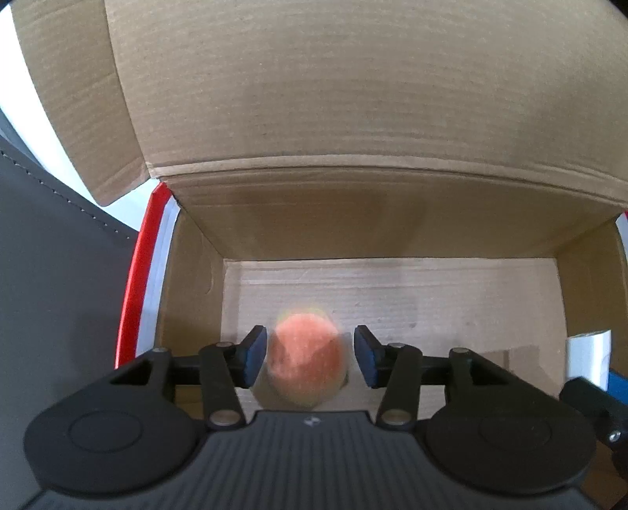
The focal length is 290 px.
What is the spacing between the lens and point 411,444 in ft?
0.159

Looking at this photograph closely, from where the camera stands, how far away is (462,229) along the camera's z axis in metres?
0.149

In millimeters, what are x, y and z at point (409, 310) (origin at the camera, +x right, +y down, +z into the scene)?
(61, 27, 173)

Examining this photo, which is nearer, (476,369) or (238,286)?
(476,369)

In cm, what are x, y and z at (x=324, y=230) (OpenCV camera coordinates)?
(0.7, -2.0, 15.5)

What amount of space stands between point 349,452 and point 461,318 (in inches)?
5.90

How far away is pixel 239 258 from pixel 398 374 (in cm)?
13.3

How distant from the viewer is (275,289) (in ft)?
0.593

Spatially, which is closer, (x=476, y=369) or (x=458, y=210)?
(x=476, y=369)

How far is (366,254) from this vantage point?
17.9 cm

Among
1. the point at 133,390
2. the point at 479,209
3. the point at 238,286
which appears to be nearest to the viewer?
the point at 133,390

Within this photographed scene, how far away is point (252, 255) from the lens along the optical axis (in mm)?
182

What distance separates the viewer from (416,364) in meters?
0.088

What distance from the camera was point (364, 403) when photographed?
0.159 metres

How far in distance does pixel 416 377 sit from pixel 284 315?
10.7 centimetres

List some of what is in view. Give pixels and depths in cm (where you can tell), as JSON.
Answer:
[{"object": "plush hamburger", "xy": [308, 363]}, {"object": "open cardboard box", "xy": [393, 286], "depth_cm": 17.8}]

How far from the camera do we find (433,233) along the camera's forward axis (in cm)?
15.4

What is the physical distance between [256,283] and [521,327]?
187 millimetres
